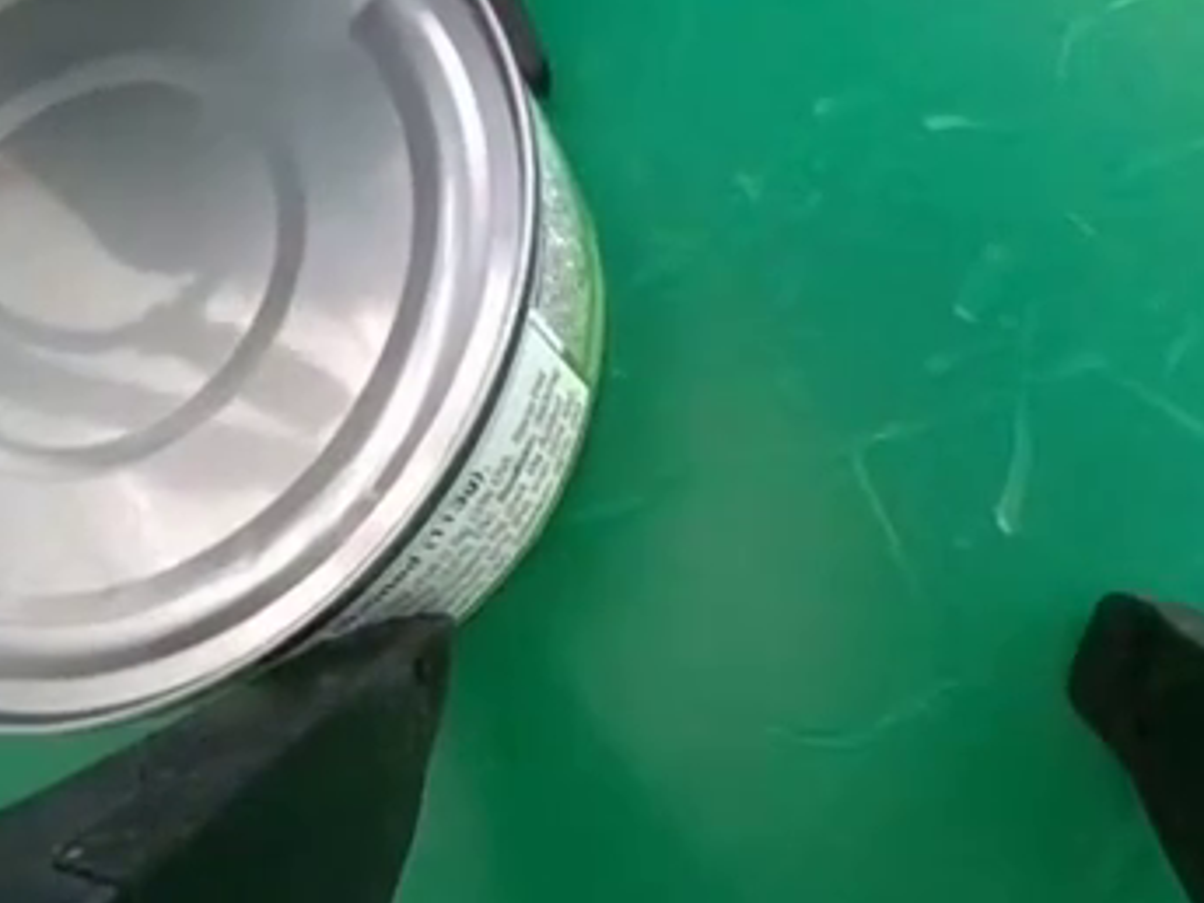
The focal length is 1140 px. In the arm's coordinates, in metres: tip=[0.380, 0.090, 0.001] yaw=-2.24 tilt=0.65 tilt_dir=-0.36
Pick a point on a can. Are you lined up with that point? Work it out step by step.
Can: pixel (110, 274)
Where the gripper would land if lowered vertically: (782, 649)
Gap right in the picture ≈ -0.061 m
Gap up in the picture ≈ 0.035 m
Picture right, in the arm's axes = (cos(yaw), sin(yaw)) = (cos(-2.24), sin(-2.24)) = (-0.620, -0.784)
Picture up, in the arm's axes = (-sin(yaw), cos(yaw)) = (0.784, -0.620)
Move = gap right × picture right + gap up × picture up = -0.061 × (-0.620, -0.784) + 0.035 × (0.784, -0.620) = (0.065, 0.026) m
Goal = tip + move = (0.380, 0.090) + (0.065, 0.026) = (0.445, 0.116) m
Length of the move = √(0.065² + 0.026²) = 0.070 m
Lined up (within 0.02 m)? 0.070 ≥ 0.02, so no
